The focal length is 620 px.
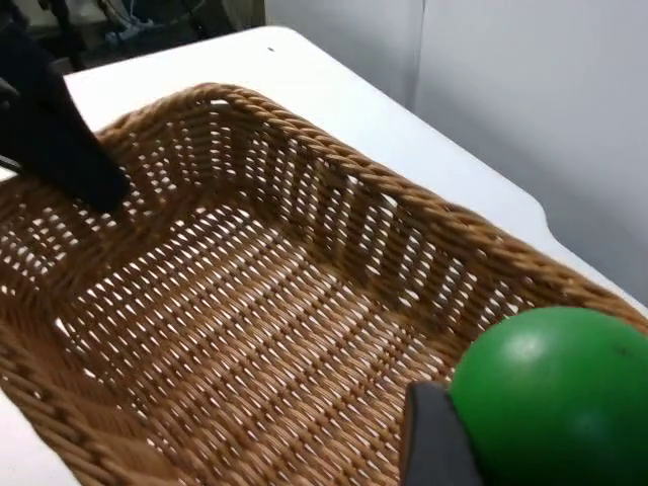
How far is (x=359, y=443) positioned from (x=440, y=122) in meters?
0.532

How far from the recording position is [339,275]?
16.53 inches

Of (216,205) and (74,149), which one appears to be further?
(216,205)

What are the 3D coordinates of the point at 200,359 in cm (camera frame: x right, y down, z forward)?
(-7.3, 5.9, 37.0)

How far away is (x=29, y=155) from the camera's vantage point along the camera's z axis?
12.11 inches

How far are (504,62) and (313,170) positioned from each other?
1.158 ft

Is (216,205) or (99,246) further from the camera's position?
(216,205)

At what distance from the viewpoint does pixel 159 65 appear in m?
0.778

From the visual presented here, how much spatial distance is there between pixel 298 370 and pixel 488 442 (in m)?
0.271

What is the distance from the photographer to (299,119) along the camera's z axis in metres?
0.391

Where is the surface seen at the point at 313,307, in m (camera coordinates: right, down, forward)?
(-0.006, 0.031, 0.402)

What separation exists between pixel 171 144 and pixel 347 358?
0.576 ft

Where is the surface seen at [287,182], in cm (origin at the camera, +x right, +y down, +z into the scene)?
(-2.4, -5.3, 41.5)

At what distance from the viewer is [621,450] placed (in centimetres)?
9.7

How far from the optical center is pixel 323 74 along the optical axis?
30.49 inches

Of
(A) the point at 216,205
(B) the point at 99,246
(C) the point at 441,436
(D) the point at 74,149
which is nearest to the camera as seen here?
(C) the point at 441,436

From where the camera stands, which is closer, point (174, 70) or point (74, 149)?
point (74, 149)

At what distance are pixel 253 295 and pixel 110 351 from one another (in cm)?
9.4

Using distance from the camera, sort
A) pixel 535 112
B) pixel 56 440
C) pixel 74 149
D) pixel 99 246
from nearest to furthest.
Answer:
1. pixel 56 440
2. pixel 74 149
3. pixel 99 246
4. pixel 535 112

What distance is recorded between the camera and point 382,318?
0.397 meters

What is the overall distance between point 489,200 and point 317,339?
0.932 ft

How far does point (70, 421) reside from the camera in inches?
9.43

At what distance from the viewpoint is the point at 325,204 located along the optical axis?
0.400 meters
